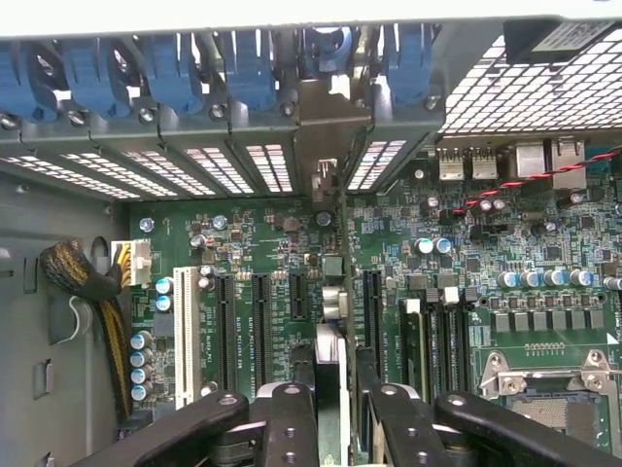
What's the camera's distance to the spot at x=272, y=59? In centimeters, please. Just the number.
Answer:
10.2
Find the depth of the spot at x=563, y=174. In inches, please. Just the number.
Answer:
7.4
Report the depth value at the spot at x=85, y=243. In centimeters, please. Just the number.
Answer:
18.6
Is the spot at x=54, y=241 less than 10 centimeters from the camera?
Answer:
Nope
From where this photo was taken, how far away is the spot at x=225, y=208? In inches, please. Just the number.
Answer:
8.6
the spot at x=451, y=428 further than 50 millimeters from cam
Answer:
Yep
